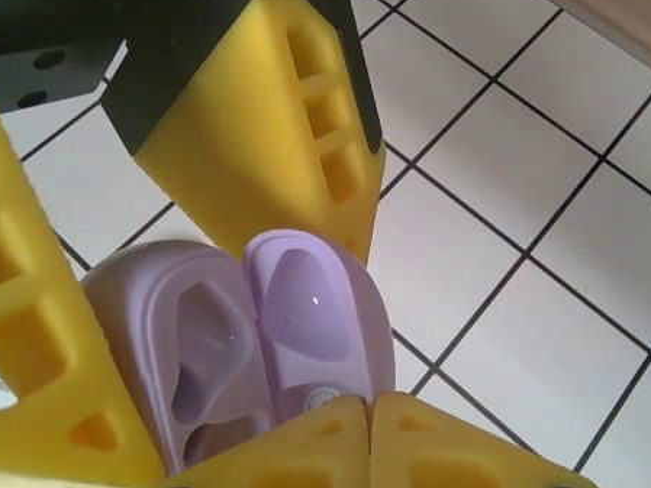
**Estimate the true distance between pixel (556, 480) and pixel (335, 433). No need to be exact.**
1 inch

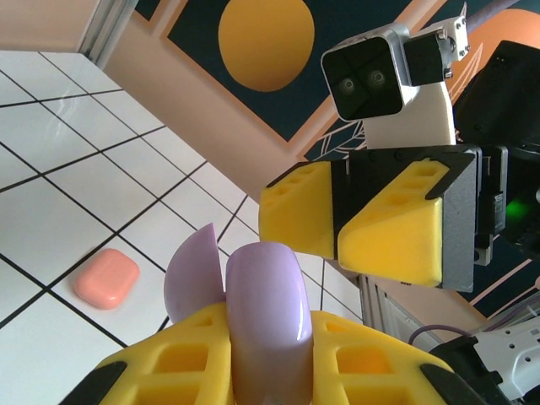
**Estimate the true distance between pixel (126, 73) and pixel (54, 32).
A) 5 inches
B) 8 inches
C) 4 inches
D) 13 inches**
A

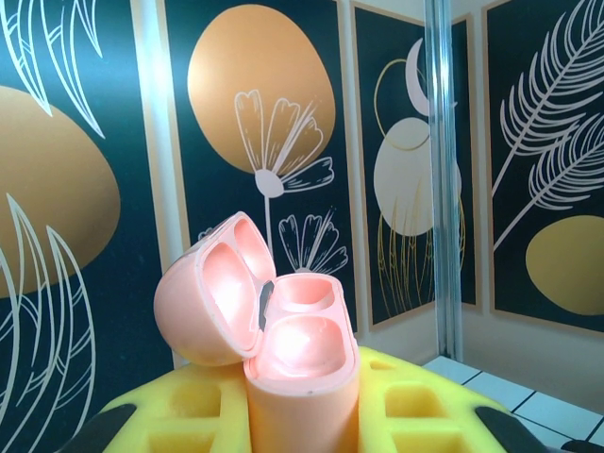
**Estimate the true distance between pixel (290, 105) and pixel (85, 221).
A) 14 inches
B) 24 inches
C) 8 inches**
A

